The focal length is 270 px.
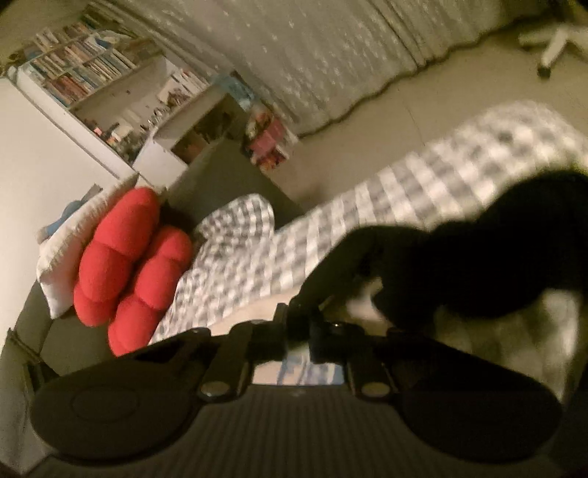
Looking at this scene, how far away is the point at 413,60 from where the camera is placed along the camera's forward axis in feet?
3.940

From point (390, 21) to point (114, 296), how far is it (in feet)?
5.560

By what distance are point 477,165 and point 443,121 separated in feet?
3.060

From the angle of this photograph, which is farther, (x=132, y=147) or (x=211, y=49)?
(x=211, y=49)

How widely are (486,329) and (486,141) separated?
17.1 cm

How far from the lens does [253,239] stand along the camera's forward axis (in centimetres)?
56.8

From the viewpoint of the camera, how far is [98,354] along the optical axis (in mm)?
627

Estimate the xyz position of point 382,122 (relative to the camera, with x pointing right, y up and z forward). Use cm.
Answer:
(42.9, 60.9, 122.3)

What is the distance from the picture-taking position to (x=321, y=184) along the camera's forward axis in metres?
1.274

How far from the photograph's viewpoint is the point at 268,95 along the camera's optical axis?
1.593 m

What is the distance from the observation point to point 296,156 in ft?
5.654

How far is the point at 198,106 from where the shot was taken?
122.6cm

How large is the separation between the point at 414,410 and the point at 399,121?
1.316 metres

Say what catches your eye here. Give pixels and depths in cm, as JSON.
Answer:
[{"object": "red cushion", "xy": [128, 264], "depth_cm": 50.4}, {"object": "white pillow", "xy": [62, 264], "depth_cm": 43.2}]

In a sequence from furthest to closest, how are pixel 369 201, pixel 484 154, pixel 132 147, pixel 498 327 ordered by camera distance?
pixel 132 147
pixel 369 201
pixel 484 154
pixel 498 327

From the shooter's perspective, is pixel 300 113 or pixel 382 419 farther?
pixel 300 113

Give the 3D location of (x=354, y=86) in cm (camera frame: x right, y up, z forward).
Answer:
(35.5, 95.2, 142.7)

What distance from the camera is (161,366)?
0.206 ft
